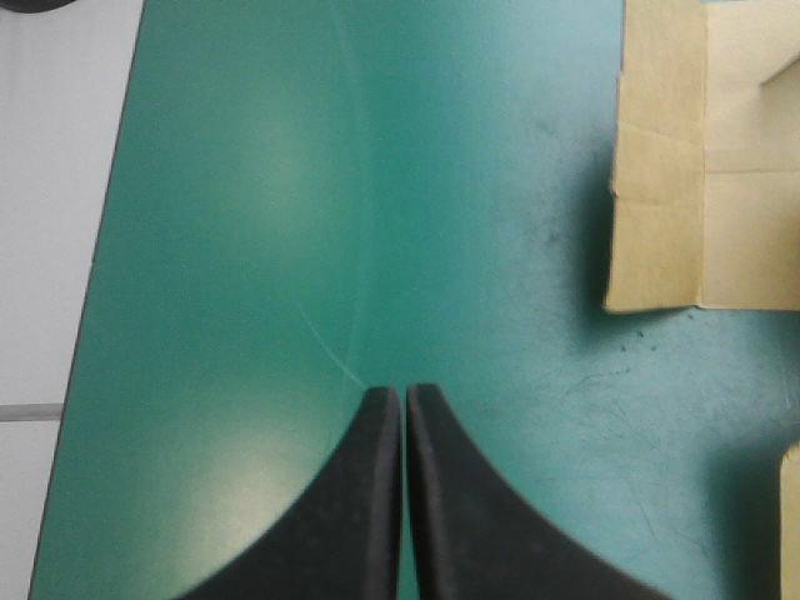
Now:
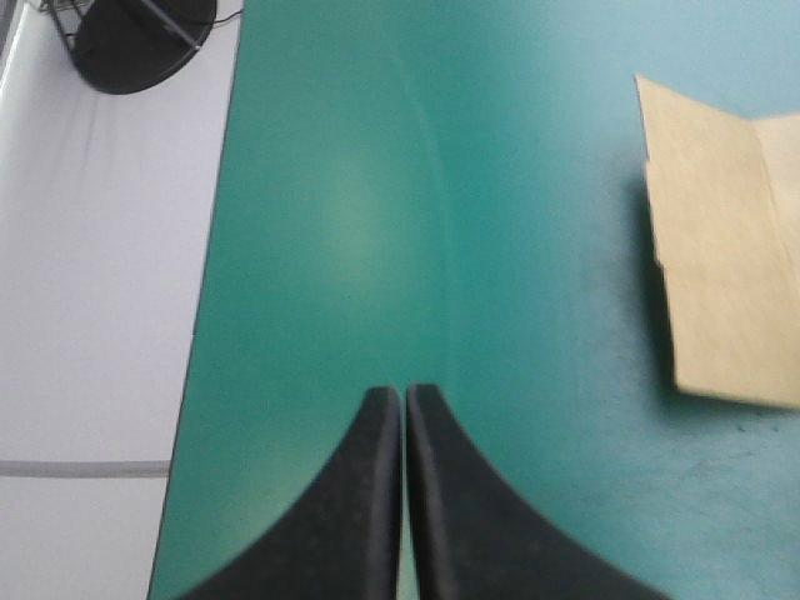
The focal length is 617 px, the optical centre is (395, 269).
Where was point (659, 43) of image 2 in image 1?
out of view
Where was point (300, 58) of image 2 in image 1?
out of view
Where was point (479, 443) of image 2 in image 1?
[390, 362]
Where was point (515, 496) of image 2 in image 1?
on the gripper
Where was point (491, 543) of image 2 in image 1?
on the gripper
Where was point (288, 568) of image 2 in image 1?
on the gripper
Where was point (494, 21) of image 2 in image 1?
out of view
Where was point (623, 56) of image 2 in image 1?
out of view
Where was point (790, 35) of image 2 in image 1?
out of view
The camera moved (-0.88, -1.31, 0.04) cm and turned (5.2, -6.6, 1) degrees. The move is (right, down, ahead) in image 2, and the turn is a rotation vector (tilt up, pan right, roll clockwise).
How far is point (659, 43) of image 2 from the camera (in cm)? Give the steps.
Match in image 1: out of view, so can't triangulate
Estimated depth ≈ 43.5 cm
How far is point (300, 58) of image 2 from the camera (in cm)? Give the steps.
Match in image 1: out of view, so can't triangulate
Estimated depth ≈ 52.5 cm
